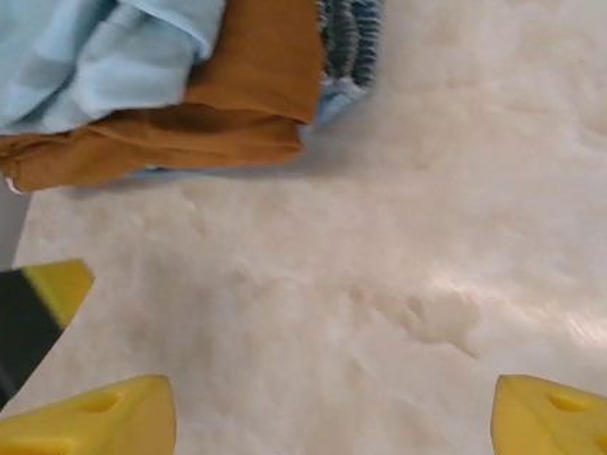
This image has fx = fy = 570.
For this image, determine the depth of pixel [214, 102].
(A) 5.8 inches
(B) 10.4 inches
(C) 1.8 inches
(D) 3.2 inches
B
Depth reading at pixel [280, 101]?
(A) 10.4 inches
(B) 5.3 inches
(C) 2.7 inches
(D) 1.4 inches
A
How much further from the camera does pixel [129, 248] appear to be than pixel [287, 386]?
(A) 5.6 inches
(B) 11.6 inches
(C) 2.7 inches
A
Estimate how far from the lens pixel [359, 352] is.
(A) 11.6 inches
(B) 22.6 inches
A
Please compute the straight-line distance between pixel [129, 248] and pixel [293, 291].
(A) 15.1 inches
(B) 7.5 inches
B
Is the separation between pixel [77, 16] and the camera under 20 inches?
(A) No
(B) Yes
B
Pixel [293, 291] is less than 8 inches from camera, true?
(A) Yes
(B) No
B
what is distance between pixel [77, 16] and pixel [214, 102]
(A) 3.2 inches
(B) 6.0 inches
A
